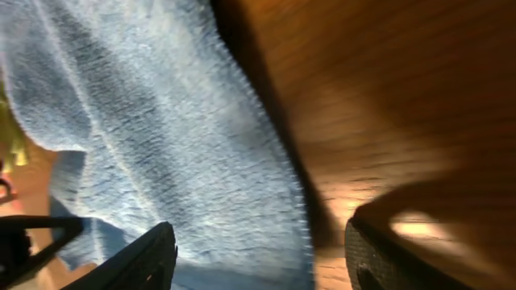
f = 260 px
Ignoring sideways offset, the cloth @ column 133, row 99 is ahead of the fingertips along the gripper's axis by 0.06 m.
To line the gripper up with the cloth @ column 133, row 99 in its own frame, it must move 0.03 m up.
To bring the tool in line with the cloth @ column 133, row 99, nudge it left.
